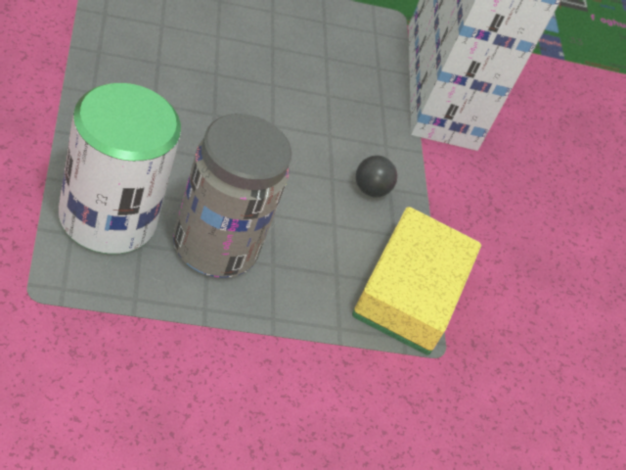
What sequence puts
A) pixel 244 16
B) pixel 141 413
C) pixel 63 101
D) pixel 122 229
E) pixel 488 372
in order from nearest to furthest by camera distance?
pixel 141 413
pixel 122 229
pixel 488 372
pixel 63 101
pixel 244 16

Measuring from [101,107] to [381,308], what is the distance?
0.826ft

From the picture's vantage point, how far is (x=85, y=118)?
2.480 feet

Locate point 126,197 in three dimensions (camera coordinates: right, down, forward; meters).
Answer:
(-0.130, -0.026, 0.777)

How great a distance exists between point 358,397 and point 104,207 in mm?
227

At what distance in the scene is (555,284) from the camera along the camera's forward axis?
3.069 feet

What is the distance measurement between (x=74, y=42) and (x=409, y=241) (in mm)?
341

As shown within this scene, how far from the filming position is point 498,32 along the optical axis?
0.914m

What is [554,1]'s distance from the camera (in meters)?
0.888

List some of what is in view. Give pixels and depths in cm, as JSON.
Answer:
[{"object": "jar", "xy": [232, 195], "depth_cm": 76.7}, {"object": "sponge", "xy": [418, 281], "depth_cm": 84.6}]

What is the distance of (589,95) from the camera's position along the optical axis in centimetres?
111.8

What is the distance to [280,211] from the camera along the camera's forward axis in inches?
35.50

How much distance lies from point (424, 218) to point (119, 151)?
10.42 inches

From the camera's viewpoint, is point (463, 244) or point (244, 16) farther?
point (244, 16)

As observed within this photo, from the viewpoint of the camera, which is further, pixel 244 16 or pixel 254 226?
pixel 244 16

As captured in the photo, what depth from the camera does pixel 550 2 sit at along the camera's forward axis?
35.01 inches

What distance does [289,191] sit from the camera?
0.919 metres

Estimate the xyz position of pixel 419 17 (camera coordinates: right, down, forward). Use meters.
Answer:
(0.102, -0.208, 1.070)
